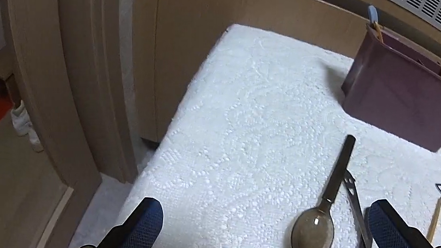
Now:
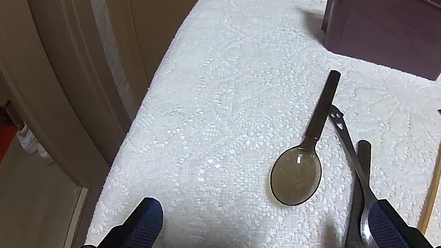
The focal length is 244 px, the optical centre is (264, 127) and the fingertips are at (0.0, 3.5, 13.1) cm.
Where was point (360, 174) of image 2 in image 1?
[365, 238]
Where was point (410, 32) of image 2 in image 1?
[423, 107]
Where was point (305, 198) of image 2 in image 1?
out of view
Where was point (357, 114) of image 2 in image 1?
[367, 181]
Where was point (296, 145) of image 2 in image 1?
[314, 206]
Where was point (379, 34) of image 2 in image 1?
[396, 105]
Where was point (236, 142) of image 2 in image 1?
[259, 195]
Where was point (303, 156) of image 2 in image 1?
[320, 218]
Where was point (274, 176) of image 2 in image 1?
[293, 234]
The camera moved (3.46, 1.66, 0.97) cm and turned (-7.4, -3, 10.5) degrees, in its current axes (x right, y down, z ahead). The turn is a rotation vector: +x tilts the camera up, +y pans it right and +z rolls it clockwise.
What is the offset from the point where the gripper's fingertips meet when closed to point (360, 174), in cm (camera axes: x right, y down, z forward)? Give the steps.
Match in image 1: (365, 238)
Lens distortion: too large to triangulate
Depth ≈ 16.9 cm
Right of the camera ≈ 7.1 cm
Down from the camera ≈ 3.5 cm
Offset = (right, down, depth) − fingertips = (7.1, 3.5, 16.9) − (0.0, 3.5, 13.1) = (7.1, 0.0, 3.8) cm
Between the fingers? no
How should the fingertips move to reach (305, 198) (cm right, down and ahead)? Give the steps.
Match in image 1: out of view, so can't triangulate
Depth ≈ 14.6 cm
Right of the camera ≈ 2.5 cm
Down from the camera ≈ 4.4 cm
Offset = (right, down, depth) − fingertips = (2.5, 4.4, 14.6) − (0.0, 3.5, 13.1) = (2.5, 0.9, 1.5) cm
Between the fingers? maybe
